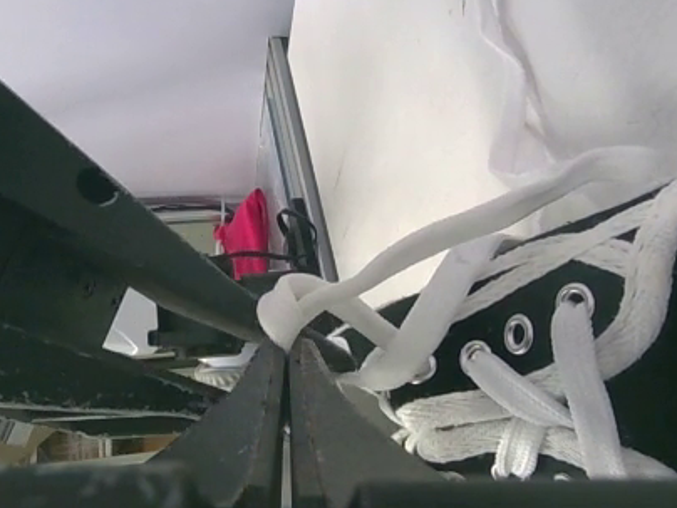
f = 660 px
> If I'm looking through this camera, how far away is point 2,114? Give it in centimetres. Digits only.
12.8
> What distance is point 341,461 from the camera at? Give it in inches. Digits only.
3.1
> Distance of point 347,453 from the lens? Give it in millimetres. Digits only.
81
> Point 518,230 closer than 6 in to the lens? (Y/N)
N
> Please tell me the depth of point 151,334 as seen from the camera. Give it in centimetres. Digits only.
51.0
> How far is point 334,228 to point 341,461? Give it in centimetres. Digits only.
44.4
